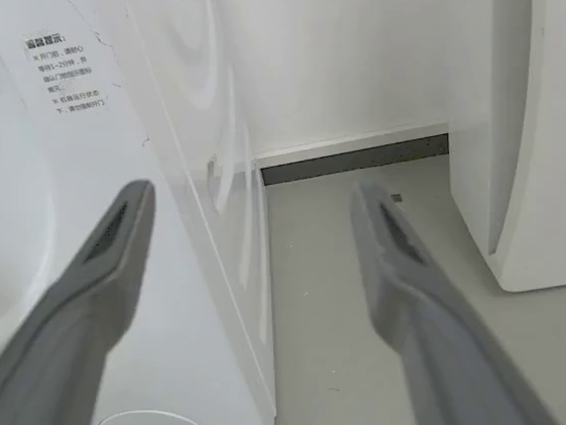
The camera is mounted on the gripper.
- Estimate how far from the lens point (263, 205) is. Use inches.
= 34.2
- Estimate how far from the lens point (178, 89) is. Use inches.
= 15.2
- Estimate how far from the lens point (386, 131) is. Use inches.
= 35.1
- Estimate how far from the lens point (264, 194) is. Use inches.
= 35.5
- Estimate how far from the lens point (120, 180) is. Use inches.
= 12.2
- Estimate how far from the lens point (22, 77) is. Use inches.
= 10.4
